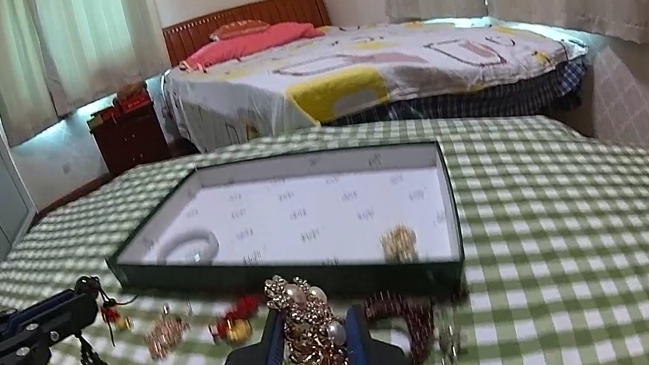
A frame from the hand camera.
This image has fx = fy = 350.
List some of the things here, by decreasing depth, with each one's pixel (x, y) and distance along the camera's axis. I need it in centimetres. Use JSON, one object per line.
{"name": "red pillow", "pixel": [234, 29], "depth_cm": 203.8}
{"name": "red pillow", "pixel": [212, 54], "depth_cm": 193.4}
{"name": "white bangle", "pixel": [208, 254], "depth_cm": 33.5}

